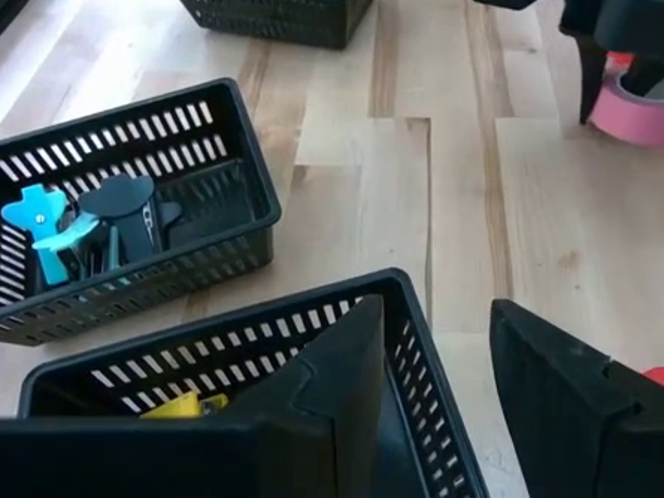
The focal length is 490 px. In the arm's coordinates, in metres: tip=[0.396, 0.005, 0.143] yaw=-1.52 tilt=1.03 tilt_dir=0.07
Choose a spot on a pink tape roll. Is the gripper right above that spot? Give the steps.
Pink tape roll: at (643, 109)
Going straight down, the gripper lands at: (428, 455)
Error right in the picture ≈ 0.131 m
Error up in the picture ≈ 0.176 m
Picture right, in the arm's axes = (cos(yaw), sin(yaw)) = (cos(-1.52), sin(-1.52)) = (0.051, -0.999)
Picture up, in the arm's axes = (-sin(yaw), cos(yaw)) = (0.999, 0.051)
Move = error right · picture right + error up · picture up = 0.131 · (0.051, -0.999) + 0.176 · (0.999, 0.051) = (0.183, -0.122) m
Target = tip + move = (0.396, 0.005) + (0.183, -0.122) = (0.579, -0.117) m
Distance to move = √(0.183² + (-0.122)²) = 0.220 m
Lined up (within 0.02 m)? 0.220 ≥ 0.02, so no
